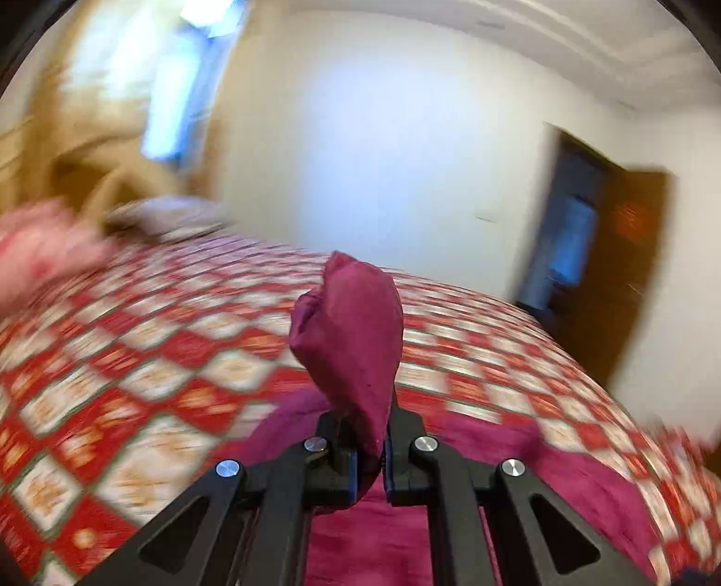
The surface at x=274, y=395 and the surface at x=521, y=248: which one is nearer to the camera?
The surface at x=274, y=395.
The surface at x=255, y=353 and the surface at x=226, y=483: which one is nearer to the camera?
The surface at x=226, y=483.
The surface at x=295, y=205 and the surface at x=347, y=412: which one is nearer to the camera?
The surface at x=347, y=412.
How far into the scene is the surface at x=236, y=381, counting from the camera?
37.5 centimetres.
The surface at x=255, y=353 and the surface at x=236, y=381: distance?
8.2 centimetres.
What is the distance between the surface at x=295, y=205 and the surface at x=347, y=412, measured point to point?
214.8 centimetres.
